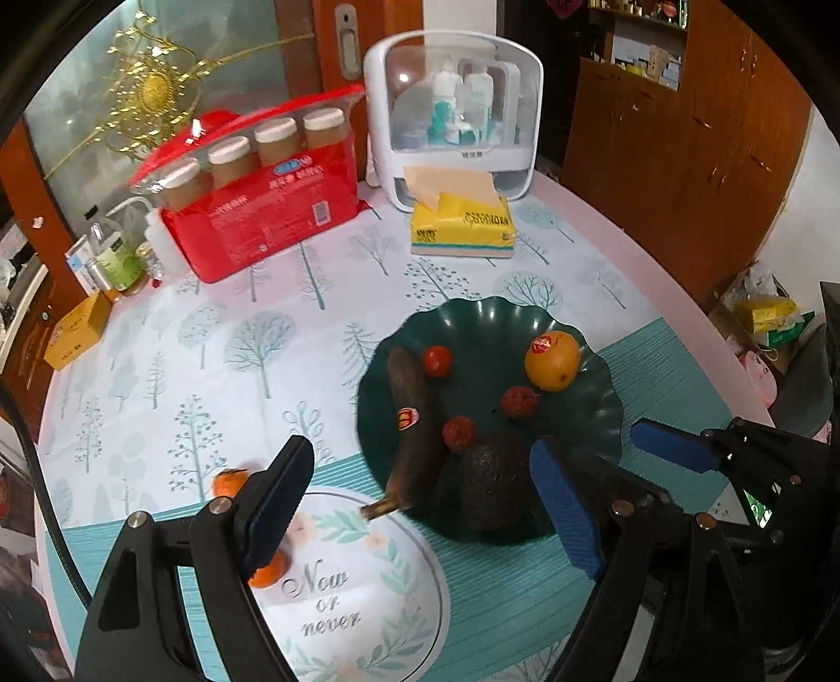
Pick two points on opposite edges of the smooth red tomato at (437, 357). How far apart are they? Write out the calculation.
True size ~ 2.9 cm
Endpoints: (437, 345), (437, 377)
Size in pixels = 377 - 345 = 32 px
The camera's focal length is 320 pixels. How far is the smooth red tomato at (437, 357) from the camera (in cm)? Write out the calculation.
Depth = focal length * true size / size in pixels = 320 * 2.9 / 32 = 29.0 cm
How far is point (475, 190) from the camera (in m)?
0.389
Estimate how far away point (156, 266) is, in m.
0.419
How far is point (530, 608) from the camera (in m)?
0.185
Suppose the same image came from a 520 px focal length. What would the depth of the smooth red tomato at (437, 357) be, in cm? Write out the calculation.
Depth = focal length * true size / size in pixels = 520 * 2.9 / 32 = 47.1 cm
